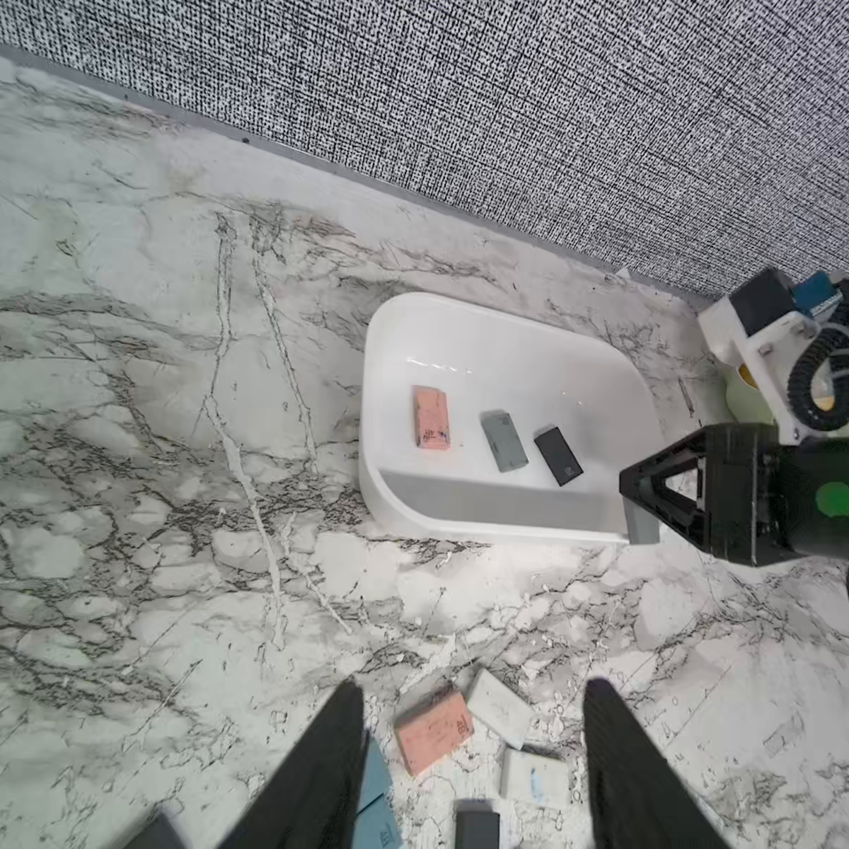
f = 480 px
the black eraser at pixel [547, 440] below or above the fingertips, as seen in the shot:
above
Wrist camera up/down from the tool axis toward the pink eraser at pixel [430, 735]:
down
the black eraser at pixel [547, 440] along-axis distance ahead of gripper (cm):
29
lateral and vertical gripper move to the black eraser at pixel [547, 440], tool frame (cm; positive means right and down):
[7, 10]
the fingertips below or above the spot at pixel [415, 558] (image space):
below
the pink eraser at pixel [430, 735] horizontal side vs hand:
left
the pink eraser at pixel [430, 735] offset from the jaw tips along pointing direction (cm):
11
